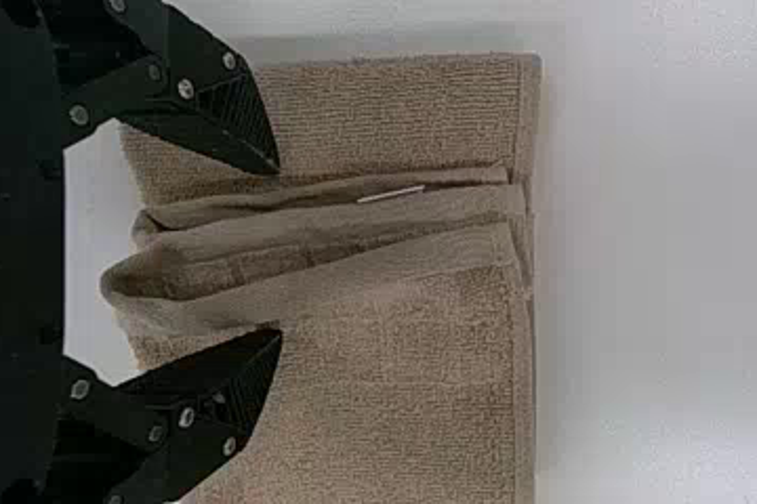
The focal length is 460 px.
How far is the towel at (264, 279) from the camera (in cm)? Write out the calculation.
True span ≈ 17.4 cm
Edge pixels: (104, 279), (530, 279)
Span in the image = 530 - 104 = 426 px
Depth = focal length * true span / span in the image = 460 * 17.4 / 426 = 18.8 cm
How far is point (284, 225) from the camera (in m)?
0.19
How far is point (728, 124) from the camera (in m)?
0.20
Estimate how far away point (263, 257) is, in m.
0.19
